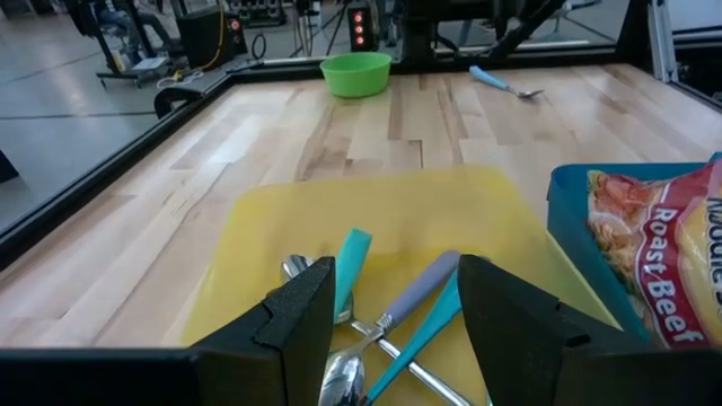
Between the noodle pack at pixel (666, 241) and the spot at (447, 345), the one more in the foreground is the noodle pack at pixel (666, 241).
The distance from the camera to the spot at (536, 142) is 425 millimetres.
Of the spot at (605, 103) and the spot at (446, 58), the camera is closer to the spot at (605, 103).
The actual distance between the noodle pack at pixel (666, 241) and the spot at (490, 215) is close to 104 millimetres.
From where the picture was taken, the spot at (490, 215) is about 259 millimetres away.
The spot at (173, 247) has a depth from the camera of 322 millimetres.
